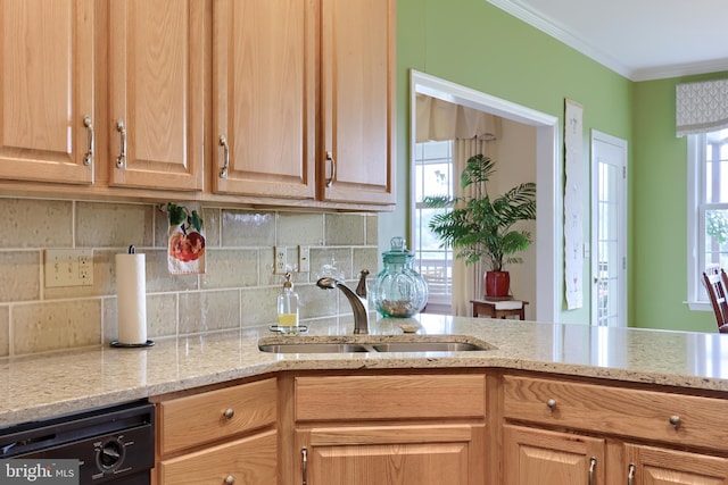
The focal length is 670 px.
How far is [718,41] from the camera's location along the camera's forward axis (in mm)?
5012

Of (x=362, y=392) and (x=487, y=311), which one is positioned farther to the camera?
(x=487, y=311)

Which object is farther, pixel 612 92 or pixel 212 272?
pixel 612 92

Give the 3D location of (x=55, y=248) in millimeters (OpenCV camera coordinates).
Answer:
(-874, 16, 1899)

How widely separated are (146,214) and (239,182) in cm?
34

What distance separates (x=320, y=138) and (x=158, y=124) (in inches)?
25.3

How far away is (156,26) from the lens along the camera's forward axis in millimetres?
1825

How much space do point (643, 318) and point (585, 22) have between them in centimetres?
283

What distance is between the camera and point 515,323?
103 inches

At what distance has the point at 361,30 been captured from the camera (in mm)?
2459

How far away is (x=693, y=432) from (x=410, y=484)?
2.49 feet

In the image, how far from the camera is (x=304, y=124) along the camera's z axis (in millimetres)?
2260

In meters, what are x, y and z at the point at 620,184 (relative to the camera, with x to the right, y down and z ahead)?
(2.24, -0.51, 5.87)

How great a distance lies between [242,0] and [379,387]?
1.24 meters

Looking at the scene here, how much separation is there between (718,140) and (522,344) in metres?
4.56

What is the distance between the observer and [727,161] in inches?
223

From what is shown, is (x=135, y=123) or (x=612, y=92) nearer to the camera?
(x=135, y=123)

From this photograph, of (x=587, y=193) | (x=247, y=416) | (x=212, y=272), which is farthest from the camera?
(x=587, y=193)

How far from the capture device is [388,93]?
8.45 feet

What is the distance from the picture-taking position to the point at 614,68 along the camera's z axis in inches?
224

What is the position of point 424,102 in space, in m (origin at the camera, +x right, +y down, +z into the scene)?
(0.55, -1.28, 6.12)

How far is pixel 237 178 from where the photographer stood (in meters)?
2.05

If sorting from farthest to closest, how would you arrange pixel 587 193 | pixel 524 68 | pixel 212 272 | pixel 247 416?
pixel 587 193 → pixel 524 68 → pixel 212 272 → pixel 247 416
